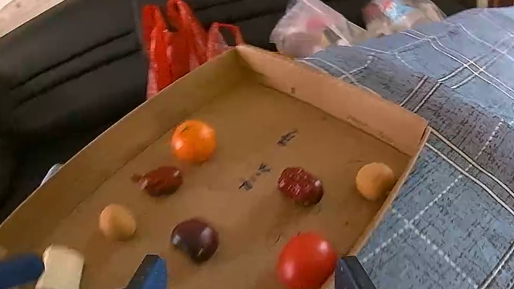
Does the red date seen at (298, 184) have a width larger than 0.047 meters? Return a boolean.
false
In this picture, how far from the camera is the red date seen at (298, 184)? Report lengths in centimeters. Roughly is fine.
about 21 centimeters
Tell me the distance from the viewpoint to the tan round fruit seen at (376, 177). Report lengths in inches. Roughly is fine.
about 8 inches
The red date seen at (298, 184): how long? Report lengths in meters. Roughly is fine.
about 0.03 meters
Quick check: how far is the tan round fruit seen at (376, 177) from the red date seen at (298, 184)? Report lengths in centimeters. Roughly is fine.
about 5 centimeters
